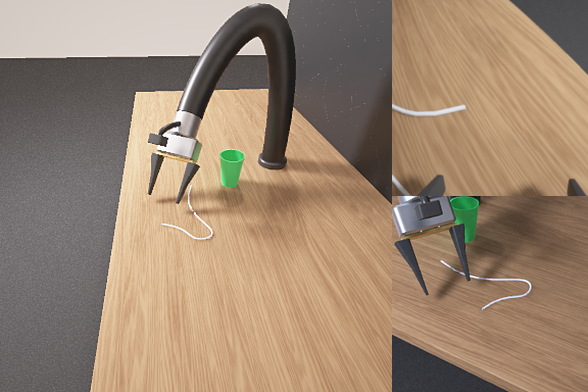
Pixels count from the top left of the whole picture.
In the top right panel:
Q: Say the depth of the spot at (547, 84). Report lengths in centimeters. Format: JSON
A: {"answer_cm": 18.6}
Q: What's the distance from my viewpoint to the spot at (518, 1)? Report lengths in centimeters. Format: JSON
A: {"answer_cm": 118.3}
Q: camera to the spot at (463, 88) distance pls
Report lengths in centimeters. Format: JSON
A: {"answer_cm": 19.7}
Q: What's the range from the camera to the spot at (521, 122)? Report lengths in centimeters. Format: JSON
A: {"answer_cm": 17.3}
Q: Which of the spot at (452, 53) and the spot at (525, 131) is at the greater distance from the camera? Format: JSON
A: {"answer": "spot at (452, 53)"}
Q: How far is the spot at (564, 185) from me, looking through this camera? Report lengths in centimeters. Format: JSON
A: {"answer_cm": 14.3}
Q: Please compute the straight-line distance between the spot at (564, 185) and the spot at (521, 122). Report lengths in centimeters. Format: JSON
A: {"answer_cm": 6.2}
